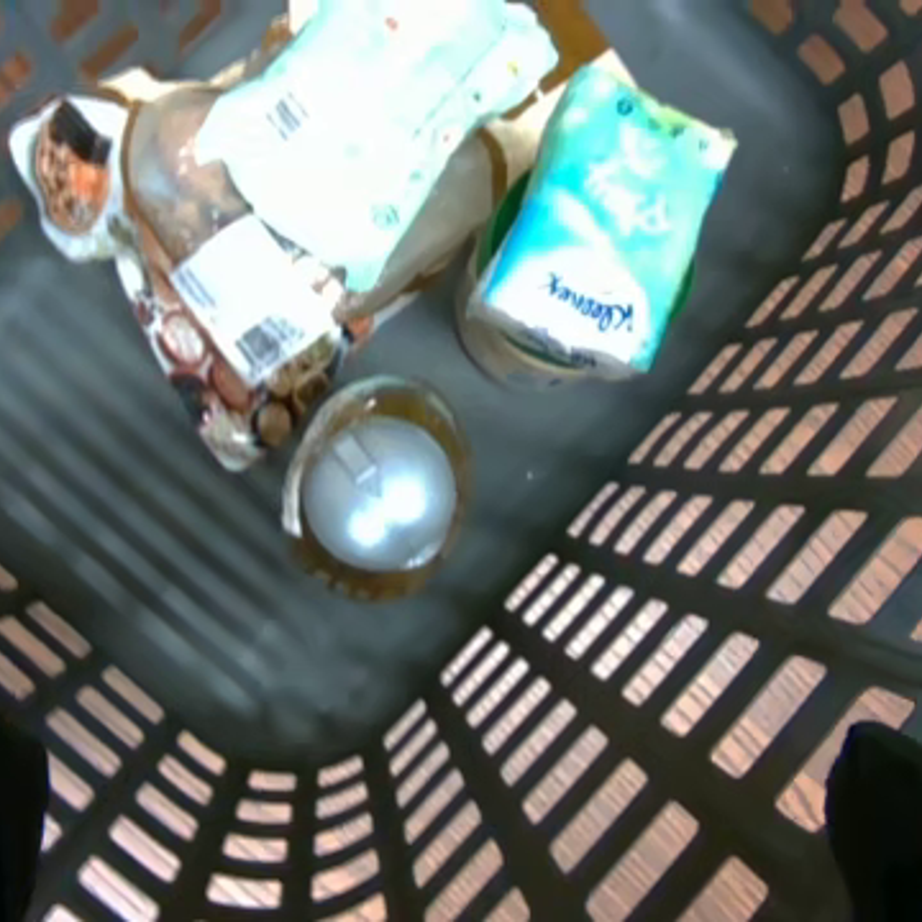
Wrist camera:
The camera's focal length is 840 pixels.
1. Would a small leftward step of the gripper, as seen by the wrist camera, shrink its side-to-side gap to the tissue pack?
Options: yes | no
no
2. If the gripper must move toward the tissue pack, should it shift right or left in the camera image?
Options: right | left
right
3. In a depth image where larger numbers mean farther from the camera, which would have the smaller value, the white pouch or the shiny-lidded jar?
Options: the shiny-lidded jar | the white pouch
the shiny-lidded jar
